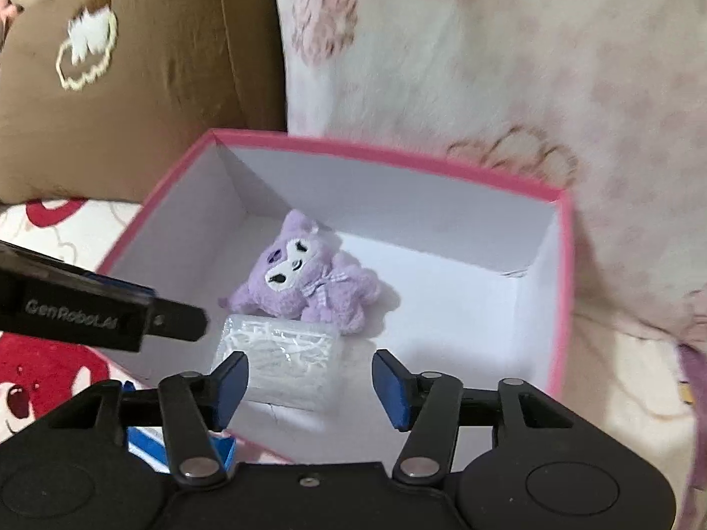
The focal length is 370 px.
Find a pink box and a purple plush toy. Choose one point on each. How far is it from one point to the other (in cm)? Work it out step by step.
Pink box: at (472, 250), depth ≈ 27.5 cm
Purple plush toy: at (299, 279), depth ≈ 26.8 cm
Offset across the image ≈ 13.8 cm
Depth offset = 27.5 - 26.8 = 0.7 cm
Distance = sqrt(offset across the image^2 + depth offset^2) = sqrt(13.8^2 + 0.7^2) = 13.8 cm
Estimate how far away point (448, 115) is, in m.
0.22
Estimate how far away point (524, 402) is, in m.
0.08
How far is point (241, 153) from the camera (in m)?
0.30
